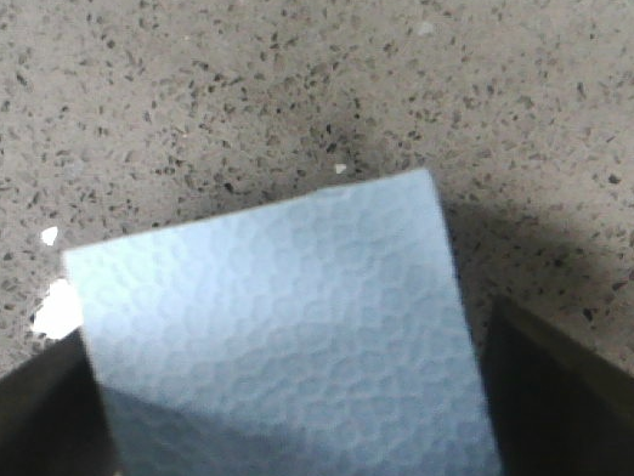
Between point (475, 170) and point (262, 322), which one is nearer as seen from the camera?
point (262, 322)

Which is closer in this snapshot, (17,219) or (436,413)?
(436,413)

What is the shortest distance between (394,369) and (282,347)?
0.71 inches

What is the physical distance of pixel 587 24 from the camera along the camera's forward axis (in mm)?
158

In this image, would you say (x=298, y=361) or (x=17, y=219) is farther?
(x=17, y=219)

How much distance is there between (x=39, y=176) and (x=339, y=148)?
7.6 centimetres

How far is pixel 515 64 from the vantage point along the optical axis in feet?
0.516

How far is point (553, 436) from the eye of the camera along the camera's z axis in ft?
0.292

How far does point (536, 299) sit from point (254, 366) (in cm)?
9.4

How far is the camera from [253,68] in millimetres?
153

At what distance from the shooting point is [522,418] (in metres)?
0.097

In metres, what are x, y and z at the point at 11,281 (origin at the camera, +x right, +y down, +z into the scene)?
(-0.076, 0.011, 0.150)

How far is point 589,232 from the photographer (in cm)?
15.9

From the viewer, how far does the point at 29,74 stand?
0.149 metres

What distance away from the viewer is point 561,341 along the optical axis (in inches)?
3.65

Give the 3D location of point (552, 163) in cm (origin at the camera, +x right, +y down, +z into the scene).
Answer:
(6.2, -2.0, 15.8)

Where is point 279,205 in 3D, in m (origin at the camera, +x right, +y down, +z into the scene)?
(-0.006, -0.005, 0.094)

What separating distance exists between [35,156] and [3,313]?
0.040 metres

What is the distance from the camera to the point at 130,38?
0.493ft

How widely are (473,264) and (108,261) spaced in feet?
0.322
